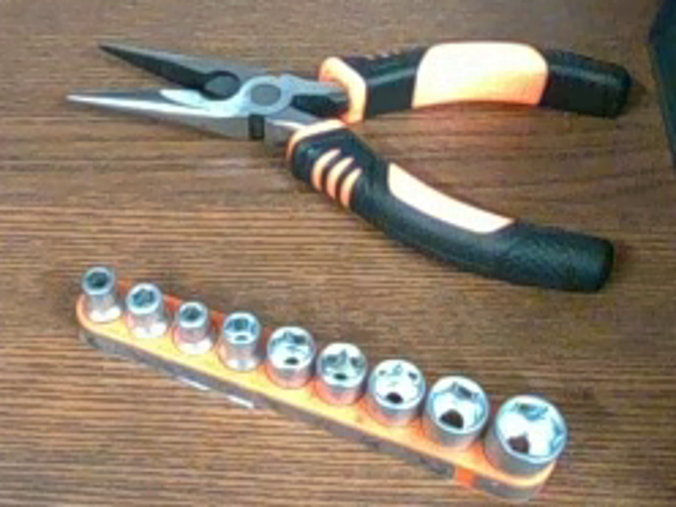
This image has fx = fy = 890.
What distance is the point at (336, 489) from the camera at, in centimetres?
20.6 cm
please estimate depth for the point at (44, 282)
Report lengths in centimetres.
23.7 cm
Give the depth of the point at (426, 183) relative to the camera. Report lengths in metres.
0.263 m
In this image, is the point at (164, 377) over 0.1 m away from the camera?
yes
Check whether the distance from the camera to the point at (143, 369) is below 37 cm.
yes
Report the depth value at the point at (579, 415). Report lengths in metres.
0.222 m
